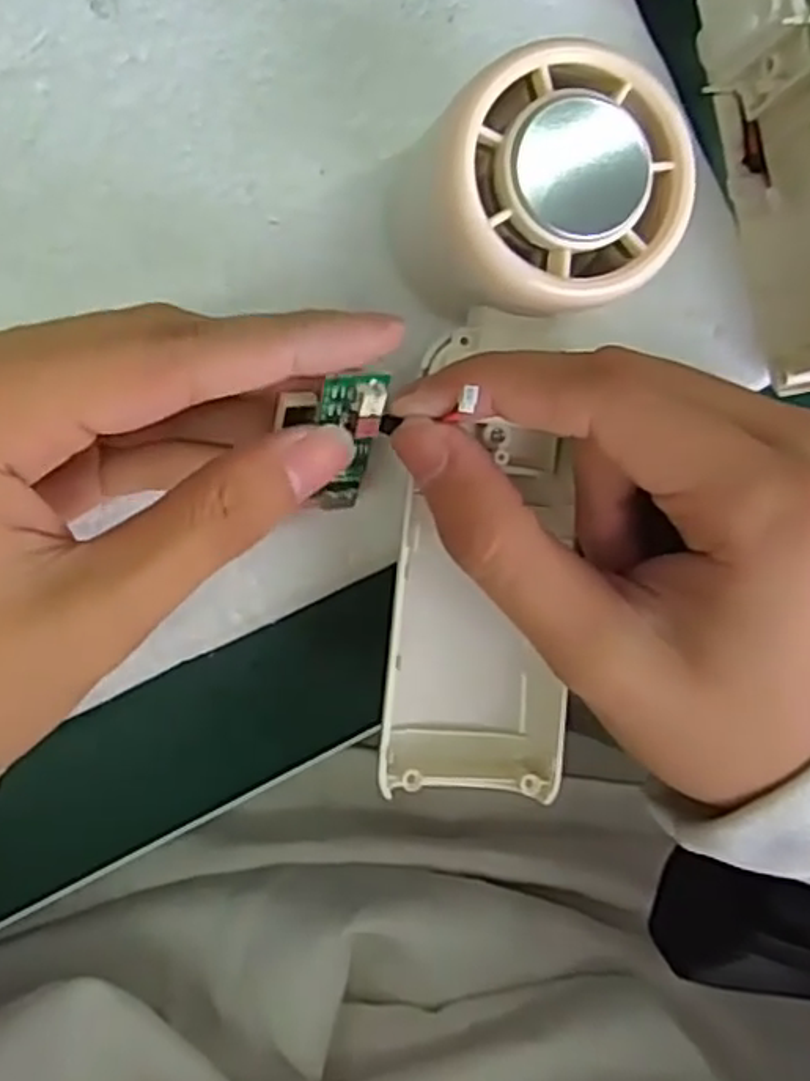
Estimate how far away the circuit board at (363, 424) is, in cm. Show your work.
Edges: (358, 373), (332, 509)
True size ≈ 3.1 cm
Size in the image = √((358 − 332)² + (509 − 373)²) = 138 px
Focal length ≈ 920 px
Distance from the camera = focal length × true size / size in the image = 920 × 3.1 / 138 = 20.7 cm
